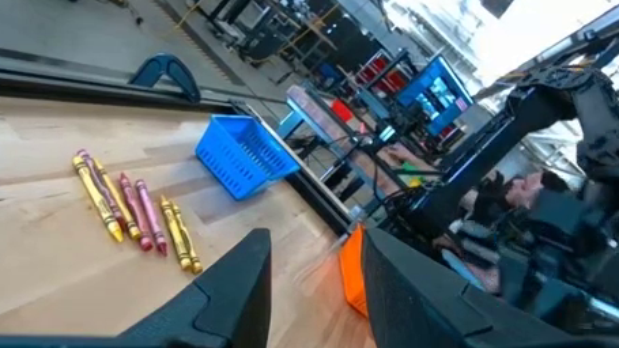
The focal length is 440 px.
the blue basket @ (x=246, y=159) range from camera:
54.9 cm.
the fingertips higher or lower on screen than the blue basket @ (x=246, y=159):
Lower.
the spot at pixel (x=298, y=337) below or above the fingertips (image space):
Below.
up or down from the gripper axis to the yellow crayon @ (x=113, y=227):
Down.
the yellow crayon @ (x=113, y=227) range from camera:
35.1 cm.
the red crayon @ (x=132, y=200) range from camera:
39.5 cm.
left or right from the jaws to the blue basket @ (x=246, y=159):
Left.
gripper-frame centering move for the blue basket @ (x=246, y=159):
Left 5.5 cm, down 11.4 cm.
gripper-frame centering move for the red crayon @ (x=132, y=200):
Left 14.5 cm, down 10.1 cm.
